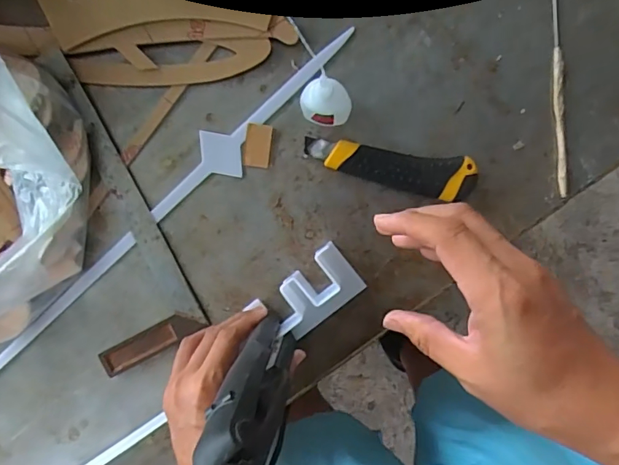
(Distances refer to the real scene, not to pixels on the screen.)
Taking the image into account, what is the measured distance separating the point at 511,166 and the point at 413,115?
10.3 centimetres

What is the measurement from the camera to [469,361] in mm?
266

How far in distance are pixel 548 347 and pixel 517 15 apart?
332 mm

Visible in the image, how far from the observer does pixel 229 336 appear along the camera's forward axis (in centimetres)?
39.2

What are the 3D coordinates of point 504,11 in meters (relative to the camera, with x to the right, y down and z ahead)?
(0.179, -0.203, 0.435)

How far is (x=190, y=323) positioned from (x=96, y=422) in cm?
14.2

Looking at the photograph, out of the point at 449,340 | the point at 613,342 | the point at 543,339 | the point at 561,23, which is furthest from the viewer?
the point at 613,342

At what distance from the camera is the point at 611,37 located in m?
0.43

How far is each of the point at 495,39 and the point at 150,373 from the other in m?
0.46

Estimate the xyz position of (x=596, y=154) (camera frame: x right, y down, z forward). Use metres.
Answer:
(0.263, -0.071, 0.433)

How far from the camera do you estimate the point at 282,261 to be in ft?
1.51

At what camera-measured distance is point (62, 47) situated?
17.84 inches

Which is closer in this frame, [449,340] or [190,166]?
[449,340]

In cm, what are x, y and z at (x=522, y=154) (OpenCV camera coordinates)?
(19.9, -7.3, 44.1)

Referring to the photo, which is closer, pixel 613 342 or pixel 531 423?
pixel 531 423

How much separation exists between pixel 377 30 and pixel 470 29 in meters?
0.09

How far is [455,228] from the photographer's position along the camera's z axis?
259 millimetres

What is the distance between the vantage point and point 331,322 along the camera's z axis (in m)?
0.45

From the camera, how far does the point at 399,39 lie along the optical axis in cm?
44.3

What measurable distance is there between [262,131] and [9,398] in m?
0.38

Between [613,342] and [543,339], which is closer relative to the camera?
[543,339]

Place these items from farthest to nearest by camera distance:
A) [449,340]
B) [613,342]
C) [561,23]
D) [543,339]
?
[613,342], [561,23], [449,340], [543,339]

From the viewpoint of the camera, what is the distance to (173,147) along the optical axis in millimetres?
460
